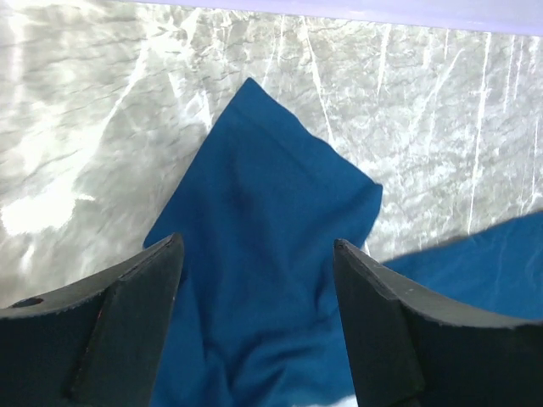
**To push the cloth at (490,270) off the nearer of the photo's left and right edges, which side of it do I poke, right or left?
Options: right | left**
left

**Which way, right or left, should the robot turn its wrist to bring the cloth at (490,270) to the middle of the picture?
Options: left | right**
right

